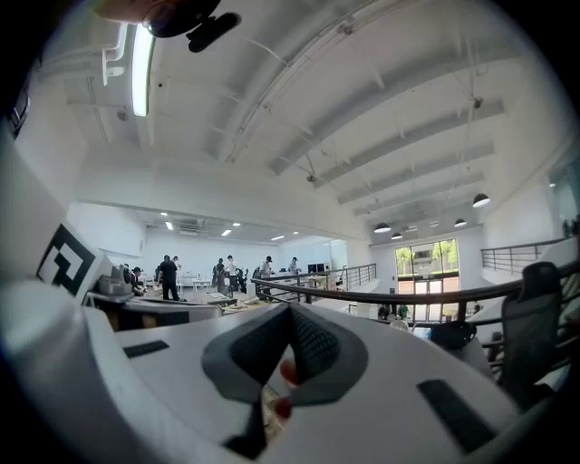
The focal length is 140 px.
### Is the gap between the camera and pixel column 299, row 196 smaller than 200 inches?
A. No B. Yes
B

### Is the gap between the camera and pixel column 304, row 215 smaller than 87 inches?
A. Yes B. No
B

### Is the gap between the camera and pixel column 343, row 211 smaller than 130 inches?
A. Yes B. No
B

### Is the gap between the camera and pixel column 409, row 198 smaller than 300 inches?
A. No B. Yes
B

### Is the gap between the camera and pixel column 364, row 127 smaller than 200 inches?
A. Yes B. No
A

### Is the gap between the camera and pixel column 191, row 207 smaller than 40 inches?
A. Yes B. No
B

